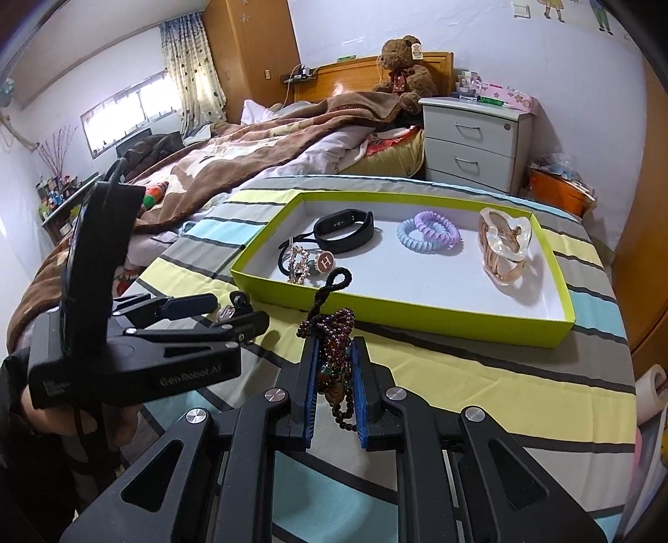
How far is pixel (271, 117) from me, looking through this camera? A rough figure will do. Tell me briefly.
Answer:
The camera is separated from pixel (271, 117) by 146 centimeters.
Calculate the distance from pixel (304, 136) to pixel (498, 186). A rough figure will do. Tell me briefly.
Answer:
The distance of pixel (304, 136) from pixel (498, 186) is about 77 centimeters.
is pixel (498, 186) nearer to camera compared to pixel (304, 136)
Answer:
Yes
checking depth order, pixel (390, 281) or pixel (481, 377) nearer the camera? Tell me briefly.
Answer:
Between pixel (481, 377) and pixel (390, 281), the nearer to the camera turns out to be pixel (481, 377).
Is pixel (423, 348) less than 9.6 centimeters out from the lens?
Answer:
No
